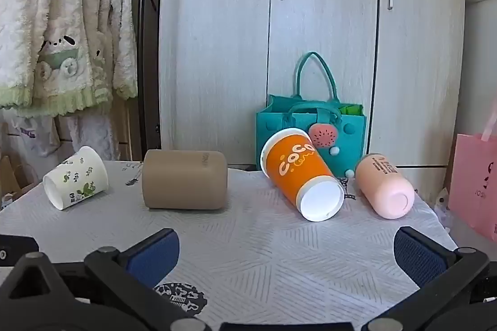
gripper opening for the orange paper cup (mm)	66
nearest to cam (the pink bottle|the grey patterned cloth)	grey patterned cloth
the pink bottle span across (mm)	54
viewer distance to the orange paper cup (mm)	428
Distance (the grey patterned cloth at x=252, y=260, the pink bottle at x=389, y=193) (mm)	191
